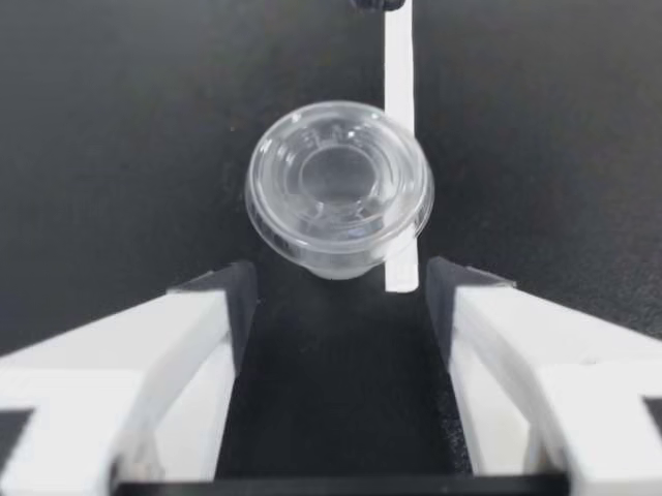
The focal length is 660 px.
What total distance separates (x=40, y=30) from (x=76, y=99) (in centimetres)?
3.5

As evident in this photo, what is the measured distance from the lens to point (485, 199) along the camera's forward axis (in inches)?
7.45

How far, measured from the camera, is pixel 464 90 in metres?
0.207

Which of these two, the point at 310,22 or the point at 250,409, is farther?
the point at 310,22

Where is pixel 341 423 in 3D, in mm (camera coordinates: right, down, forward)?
(-2, 44, 161)

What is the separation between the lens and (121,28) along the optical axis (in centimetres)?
22.3

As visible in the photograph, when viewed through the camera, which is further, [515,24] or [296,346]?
[515,24]

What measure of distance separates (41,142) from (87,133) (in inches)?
0.54

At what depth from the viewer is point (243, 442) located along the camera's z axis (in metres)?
0.159

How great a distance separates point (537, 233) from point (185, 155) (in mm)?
105

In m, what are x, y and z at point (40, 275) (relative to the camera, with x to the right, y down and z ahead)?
(-0.085, 0.009, 0.180)

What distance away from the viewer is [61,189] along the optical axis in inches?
7.61

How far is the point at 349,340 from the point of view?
0.171m

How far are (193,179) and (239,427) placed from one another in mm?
74

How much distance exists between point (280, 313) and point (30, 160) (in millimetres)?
93

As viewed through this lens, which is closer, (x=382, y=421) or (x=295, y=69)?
(x=382, y=421)

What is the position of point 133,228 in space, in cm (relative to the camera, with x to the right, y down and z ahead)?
(-6.2, -0.4, 18.7)

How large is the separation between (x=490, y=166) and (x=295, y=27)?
83 millimetres

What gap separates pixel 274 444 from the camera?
159 mm

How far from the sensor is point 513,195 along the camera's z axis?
0.622ft

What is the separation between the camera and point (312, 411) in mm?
162
